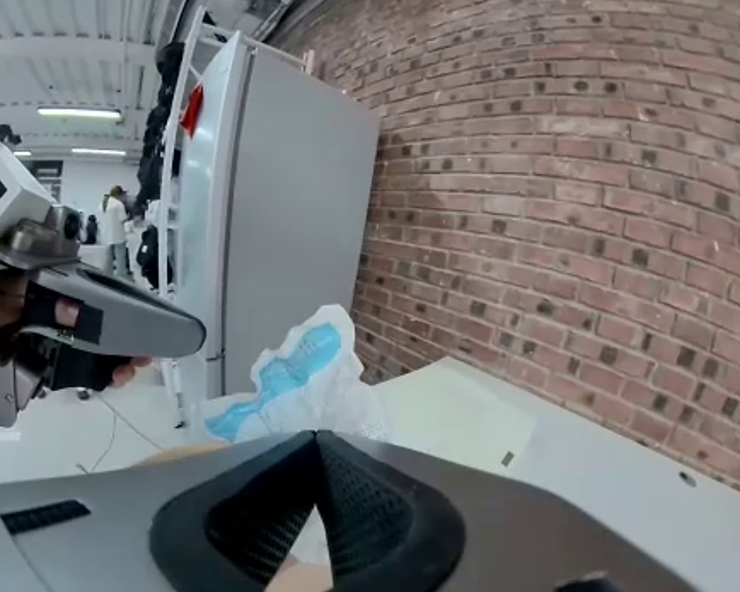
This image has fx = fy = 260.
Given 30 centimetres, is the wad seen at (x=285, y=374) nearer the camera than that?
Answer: Yes.
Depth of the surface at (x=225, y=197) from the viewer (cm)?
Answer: About 52.5 centimetres from the camera.
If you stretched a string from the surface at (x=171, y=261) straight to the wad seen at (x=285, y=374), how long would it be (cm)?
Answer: Around 110.9 centimetres.
